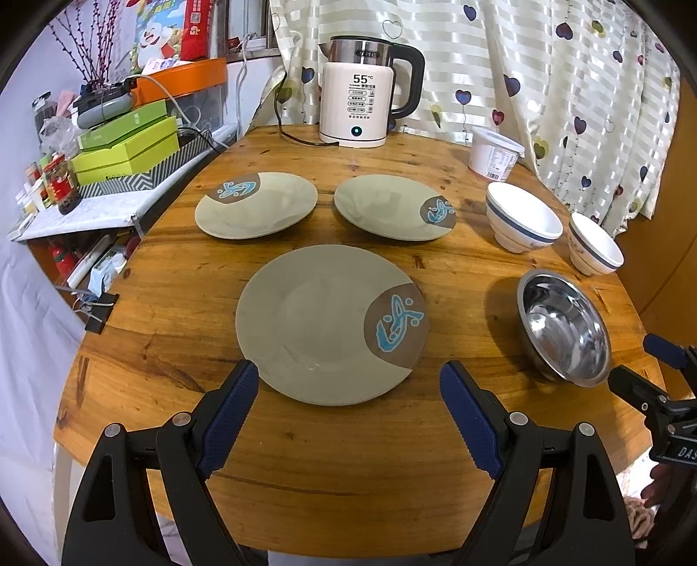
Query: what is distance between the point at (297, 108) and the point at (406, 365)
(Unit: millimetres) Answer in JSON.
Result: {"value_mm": 692}
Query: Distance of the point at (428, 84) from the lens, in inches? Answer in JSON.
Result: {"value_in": 20.4}
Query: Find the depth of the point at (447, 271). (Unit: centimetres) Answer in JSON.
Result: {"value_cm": 26.0}
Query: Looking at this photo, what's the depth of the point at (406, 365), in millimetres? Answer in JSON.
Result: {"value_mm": 178}
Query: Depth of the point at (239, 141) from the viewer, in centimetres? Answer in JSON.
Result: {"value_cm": 49.6}
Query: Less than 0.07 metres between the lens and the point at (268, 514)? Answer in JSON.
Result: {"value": false}
